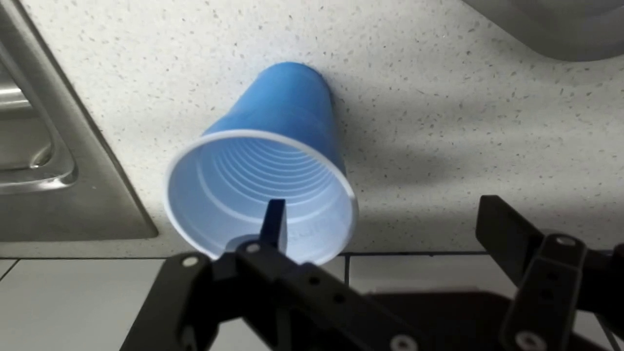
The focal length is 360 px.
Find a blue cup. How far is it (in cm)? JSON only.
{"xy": [263, 157], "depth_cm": 23.7}
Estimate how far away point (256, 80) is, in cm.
23.7
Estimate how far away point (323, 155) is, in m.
0.15
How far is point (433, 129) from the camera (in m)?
0.27
